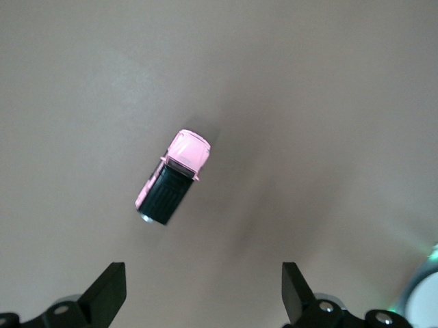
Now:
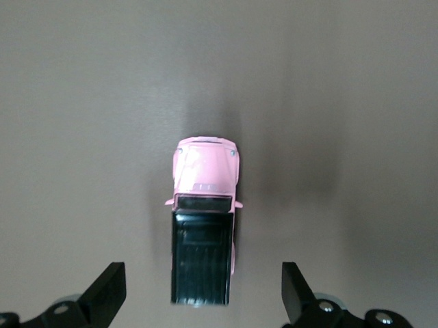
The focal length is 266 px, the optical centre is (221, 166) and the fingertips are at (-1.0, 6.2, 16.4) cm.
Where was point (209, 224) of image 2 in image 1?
[178, 179]
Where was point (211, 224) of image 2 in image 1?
[180, 180]
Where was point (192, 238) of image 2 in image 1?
[166, 182]
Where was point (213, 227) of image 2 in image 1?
[180, 182]
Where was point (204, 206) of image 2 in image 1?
[180, 169]
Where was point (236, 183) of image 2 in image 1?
[200, 166]
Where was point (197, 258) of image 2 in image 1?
[164, 194]
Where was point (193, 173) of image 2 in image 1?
[182, 150]
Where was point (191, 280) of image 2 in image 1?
[154, 203]
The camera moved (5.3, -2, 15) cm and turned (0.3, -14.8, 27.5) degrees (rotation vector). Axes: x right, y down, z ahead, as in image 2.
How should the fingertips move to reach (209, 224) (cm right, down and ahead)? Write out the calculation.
Match in image 1: (178, 179)
Lens distortion: small
Corrected for the turn = (178, 179) rotated by (-0.3, 14.8, -27.5) degrees = (256, 182)
Shift in x = 256 - 209 = 47 px
Pixels from centre = 256 - 221 = 35 px
Depth = (focal length * move right - pixels from centre * move ahead) / shift = (266 * 5.3 - 35 * 15) / 47 = (1409.8 - 525) / 47 = 884.8 / 47 = 18.8 cm
Right of the camera = (x - centre x) * depth / focal length = (209 - 221) * 18.8 / 266 = -0.8 cm
Down from the camera = (y - centre y) * depth / focal length = (224 - 166) * 18.8 / 266 = 4.1 cm
From the fingertips = (right, down, depth) - fingertips = (-0.8, 4.1, 18.8) - (-1.0, 6.2, 16.4) = (0.2, -2.1, 2.4) cm
Between the fingers? no
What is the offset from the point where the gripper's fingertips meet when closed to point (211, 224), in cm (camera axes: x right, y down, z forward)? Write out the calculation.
Match in image 1: (180, 180)
Lens distortion: small
Corrected for the turn = (180, 180) rotated by (-0.3, 14.8, -27.5) degrees = (258, 182)
Shift in x = 258 - 211 = 47 px
Pixels from centre = 258 - 221 = 37 px
Depth = (focal length * move right - pixels from centre * move ahead) / shift = (266 * 5.3 - 37 * 15) / 47 = (1409.8 - 555) / 47 = 854.8 / 47 = 18.2 cm
Right of the camera = (x - centre x) * depth / focal length = (211 - 221) * 18.2 / 266 = -0.7 cm
Down from the camera = (y - centre y) * depth / focal length = (224 - 166) * 18.2 / 266 = 4.0 cm
From the fingertips = (right, down, depth) - fingertips = (-0.7, 4.0, 18.2) - (-1.0, 6.2, 16.4) = (0.3, -2.2, 1.8) cm
Between the fingers? no
